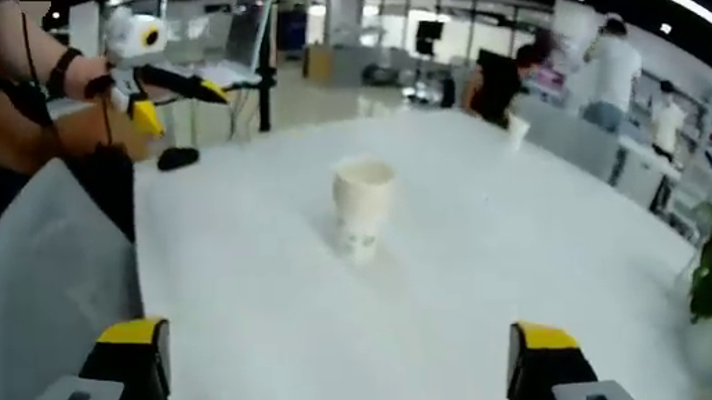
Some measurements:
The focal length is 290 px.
### Suppose someone at the camera is told the monitor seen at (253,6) is rightward of the cup. Were they told the truth?
No.

### Seen by the camera, which item is not farther left, the cup or the monitor?
The cup.

